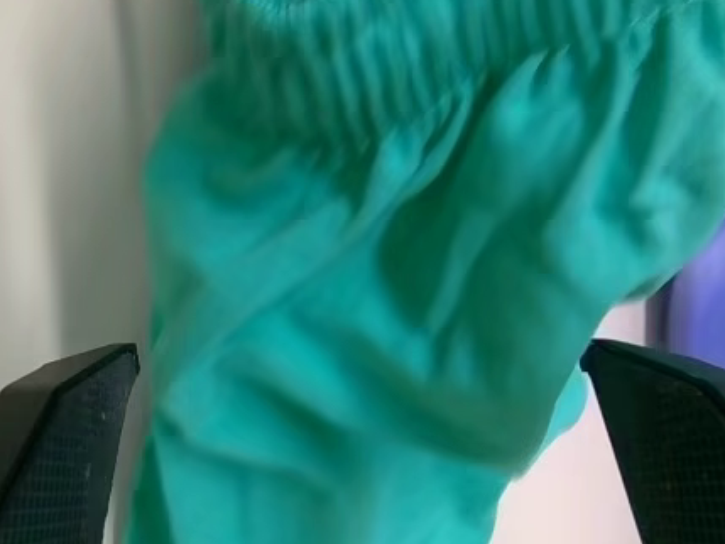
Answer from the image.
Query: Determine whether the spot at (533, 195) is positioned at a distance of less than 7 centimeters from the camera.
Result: no
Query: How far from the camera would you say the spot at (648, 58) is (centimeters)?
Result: 9.5 centimeters
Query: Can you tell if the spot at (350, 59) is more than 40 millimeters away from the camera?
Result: yes
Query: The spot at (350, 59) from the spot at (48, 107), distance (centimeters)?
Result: 7.5 centimeters
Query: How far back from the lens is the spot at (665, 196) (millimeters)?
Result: 100 millimeters
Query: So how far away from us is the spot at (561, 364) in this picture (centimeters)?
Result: 10.3 centimeters
